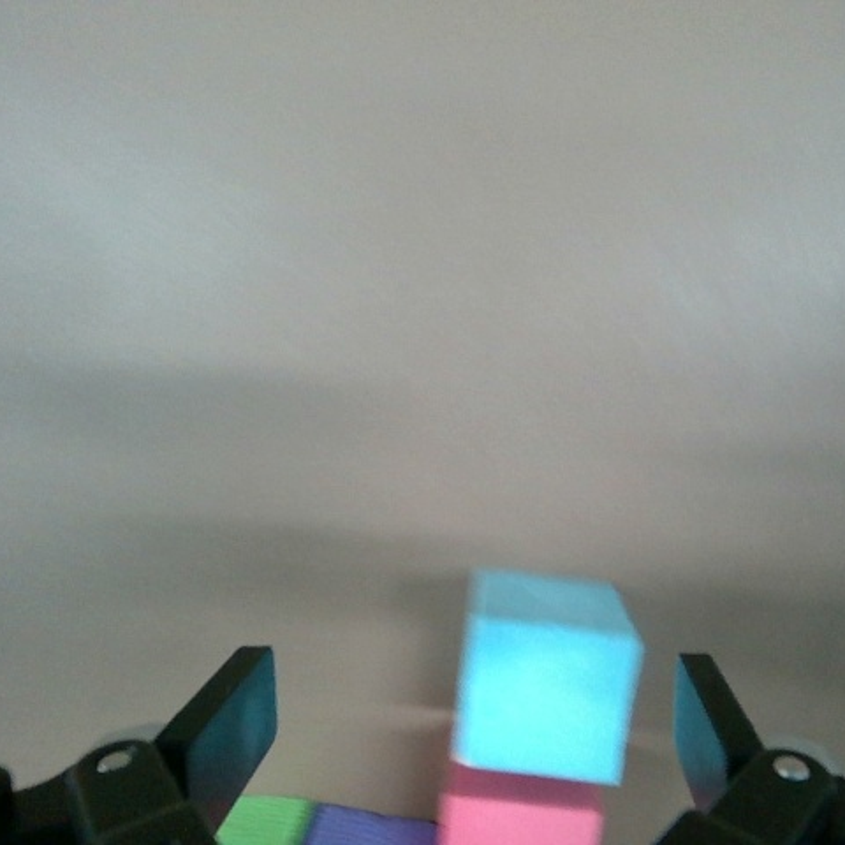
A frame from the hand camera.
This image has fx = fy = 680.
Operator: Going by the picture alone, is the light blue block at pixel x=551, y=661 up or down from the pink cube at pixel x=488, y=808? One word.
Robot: up
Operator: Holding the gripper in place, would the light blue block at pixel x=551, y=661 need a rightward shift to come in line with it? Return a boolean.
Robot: False
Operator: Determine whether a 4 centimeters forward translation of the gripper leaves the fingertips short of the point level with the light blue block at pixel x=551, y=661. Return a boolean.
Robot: True
